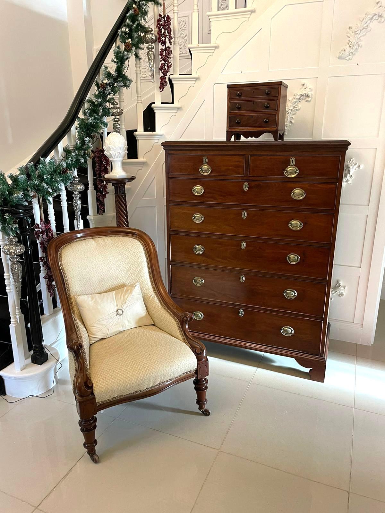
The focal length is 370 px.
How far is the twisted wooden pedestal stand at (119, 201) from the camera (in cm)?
251.6
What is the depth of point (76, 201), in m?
2.490
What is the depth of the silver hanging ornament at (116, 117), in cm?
277.0
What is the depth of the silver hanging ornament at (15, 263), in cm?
204.7
